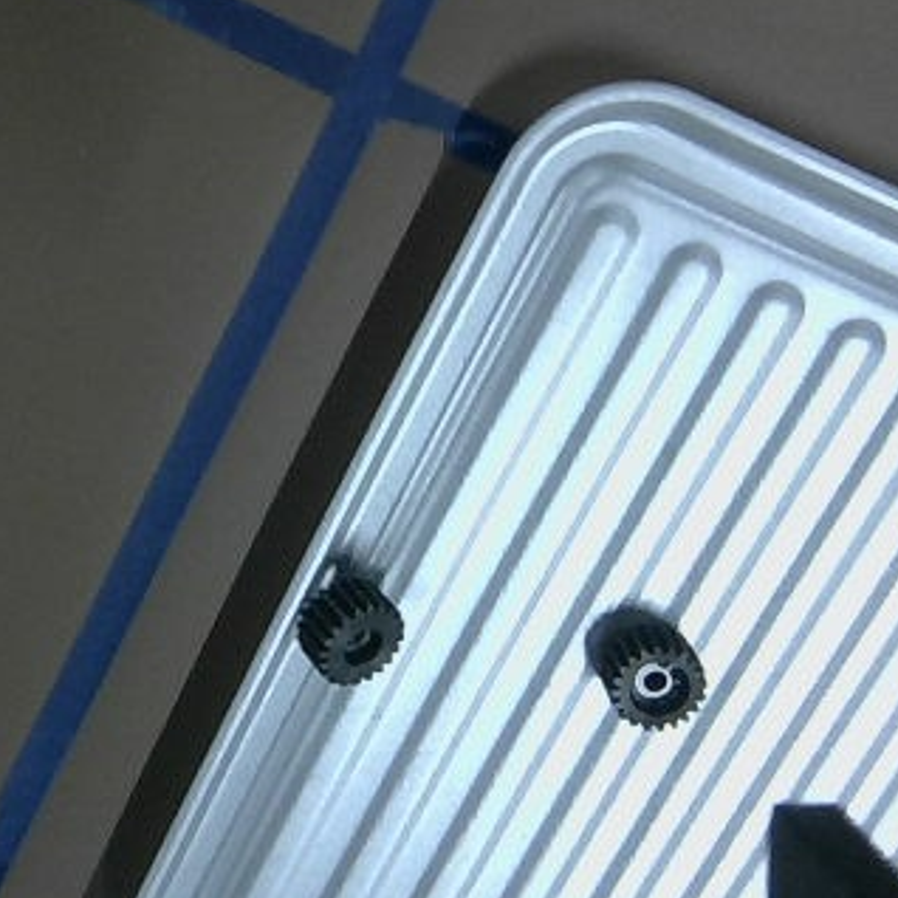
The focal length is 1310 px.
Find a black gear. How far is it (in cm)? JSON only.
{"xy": [348, 628], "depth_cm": 27.9}
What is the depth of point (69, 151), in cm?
27.4
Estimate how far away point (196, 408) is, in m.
0.288
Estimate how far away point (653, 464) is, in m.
0.290
